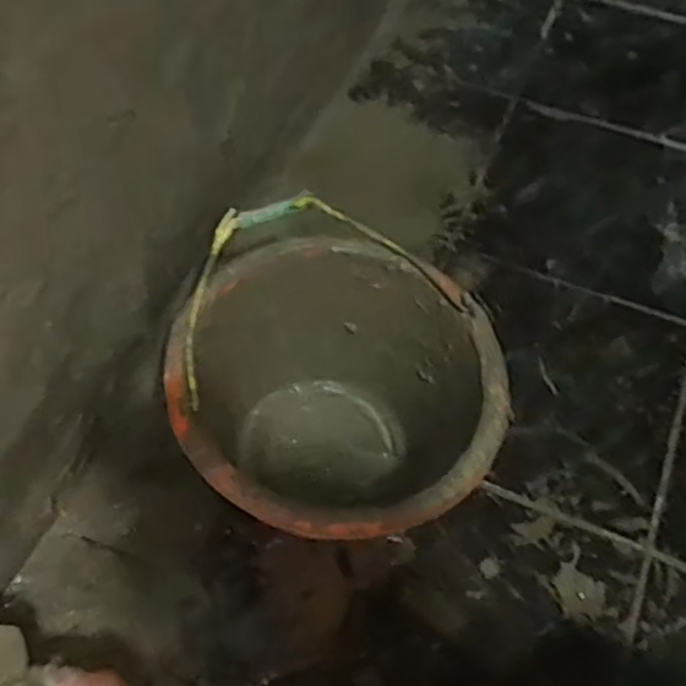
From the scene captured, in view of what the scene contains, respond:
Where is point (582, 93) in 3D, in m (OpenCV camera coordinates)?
(0.337, -0.352, 1.132)

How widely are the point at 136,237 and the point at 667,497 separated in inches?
23.69

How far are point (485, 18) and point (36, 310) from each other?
91.1 centimetres

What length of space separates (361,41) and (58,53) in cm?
70.1

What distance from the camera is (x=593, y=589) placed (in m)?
0.747

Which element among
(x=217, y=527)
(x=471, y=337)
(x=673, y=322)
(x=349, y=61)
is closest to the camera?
(x=471, y=337)

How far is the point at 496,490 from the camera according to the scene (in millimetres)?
791

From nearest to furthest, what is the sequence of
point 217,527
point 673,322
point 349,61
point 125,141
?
point 125,141 → point 217,527 → point 673,322 → point 349,61

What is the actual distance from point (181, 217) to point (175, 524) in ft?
1.029

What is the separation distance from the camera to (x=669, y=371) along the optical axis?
89.3 cm

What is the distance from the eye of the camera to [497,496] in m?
0.787

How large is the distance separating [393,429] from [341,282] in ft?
0.588

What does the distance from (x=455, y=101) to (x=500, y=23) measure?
0.157 m

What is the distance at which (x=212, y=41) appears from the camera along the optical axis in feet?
2.219

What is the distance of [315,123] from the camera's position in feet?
3.353

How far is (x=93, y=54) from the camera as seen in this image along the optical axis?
49.6cm

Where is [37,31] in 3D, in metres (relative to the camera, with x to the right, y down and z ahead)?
(-0.183, -0.185, 0.438)

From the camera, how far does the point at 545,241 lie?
3.350ft

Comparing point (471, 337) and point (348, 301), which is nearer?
point (471, 337)

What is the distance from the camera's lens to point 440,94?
1.115m

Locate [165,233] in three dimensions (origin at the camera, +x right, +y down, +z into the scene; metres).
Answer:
(-0.176, -0.107, 0.720)

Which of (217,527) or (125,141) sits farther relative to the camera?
(217,527)

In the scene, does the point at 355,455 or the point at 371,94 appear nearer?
the point at 355,455
